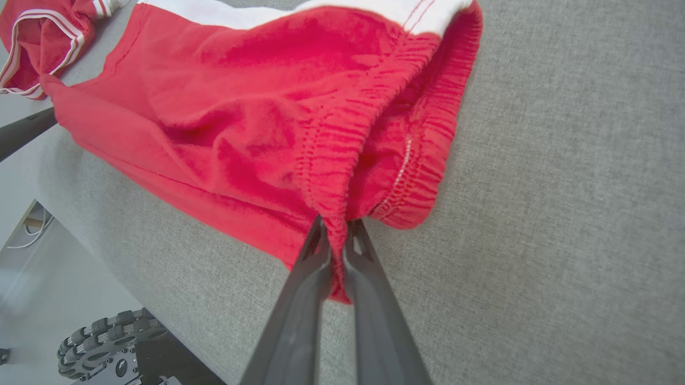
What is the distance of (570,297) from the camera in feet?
0.308

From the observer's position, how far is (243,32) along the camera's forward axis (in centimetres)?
16.5

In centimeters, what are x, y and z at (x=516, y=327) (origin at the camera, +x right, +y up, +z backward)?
(6.4, -4.9, -9.7)

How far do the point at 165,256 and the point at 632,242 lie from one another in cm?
24.2

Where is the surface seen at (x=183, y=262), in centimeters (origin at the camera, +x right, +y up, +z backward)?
(-10.2, -4.5, -17.4)

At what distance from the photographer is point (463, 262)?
0.359ft

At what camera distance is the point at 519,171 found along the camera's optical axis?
0.110 metres

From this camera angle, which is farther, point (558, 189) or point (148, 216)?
point (148, 216)

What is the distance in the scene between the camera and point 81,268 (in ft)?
2.249

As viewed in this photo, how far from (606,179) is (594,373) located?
0.227 feet

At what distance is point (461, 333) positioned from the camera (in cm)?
10.3

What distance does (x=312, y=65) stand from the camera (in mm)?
141

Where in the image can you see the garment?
(258,119)

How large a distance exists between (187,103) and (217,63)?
0.036 m

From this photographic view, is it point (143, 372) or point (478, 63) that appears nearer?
point (478, 63)

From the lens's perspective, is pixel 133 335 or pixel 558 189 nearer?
pixel 558 189

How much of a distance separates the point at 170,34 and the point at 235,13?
0.065m

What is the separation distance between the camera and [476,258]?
0.108 meters
